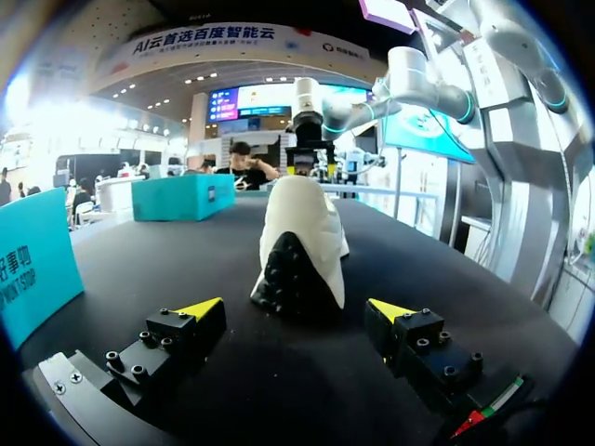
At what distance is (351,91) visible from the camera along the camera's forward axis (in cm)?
583.2

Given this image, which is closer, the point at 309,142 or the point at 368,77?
the point at 309,142

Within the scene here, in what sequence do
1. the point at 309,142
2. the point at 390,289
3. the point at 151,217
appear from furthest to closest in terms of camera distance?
the point at 151,217, the point at 309,142, the point at 390,289

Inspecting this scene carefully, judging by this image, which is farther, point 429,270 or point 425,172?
point 425,172

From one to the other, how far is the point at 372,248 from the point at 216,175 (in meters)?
0.572

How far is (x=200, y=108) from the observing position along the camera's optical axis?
5860 millimetres

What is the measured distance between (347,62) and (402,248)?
751.5 cm

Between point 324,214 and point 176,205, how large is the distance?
54.0 centimetres

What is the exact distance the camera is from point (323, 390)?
9.5 centimetres

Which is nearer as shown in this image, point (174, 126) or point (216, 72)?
point (216, 72)

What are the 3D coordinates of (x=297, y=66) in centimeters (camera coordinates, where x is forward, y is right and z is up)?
(528.6, 6.5, 574.5)

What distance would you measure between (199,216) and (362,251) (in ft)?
1.508

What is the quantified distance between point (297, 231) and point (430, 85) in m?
0.578

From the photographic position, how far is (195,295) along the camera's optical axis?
193 mm

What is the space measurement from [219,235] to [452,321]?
43.7cm

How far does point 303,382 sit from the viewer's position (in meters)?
0.102

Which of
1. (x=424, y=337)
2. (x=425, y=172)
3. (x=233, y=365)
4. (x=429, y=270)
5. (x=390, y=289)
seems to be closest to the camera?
(x=424, y=337)

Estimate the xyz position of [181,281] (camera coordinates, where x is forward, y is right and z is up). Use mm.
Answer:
(218, -149, -70)

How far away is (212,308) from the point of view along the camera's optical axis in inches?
3.48

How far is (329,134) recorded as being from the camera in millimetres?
631

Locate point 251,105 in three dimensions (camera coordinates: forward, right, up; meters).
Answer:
(6.220, -1.672, 4.569)

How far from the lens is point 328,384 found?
0.328ft

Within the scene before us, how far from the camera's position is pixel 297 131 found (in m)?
0.467
